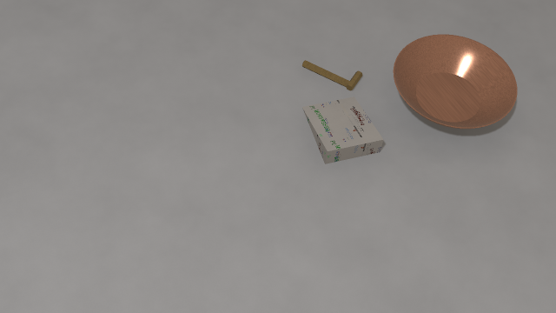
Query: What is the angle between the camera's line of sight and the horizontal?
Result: 55 degrees
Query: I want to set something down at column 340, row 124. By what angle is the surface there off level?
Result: 16 degrees
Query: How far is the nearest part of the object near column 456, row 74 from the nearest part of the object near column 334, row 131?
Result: 0.04 m
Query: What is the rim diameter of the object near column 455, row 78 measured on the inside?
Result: 0.11 m
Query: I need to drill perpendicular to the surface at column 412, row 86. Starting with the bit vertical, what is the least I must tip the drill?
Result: 38 degrees
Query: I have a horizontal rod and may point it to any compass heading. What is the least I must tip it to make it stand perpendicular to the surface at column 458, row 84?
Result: 90 degrees
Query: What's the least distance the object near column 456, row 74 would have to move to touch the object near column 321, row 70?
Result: 0.04 m
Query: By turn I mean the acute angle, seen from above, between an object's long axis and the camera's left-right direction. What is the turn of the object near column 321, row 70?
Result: 30 degrees
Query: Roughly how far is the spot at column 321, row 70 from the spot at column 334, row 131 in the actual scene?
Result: 0.08 m
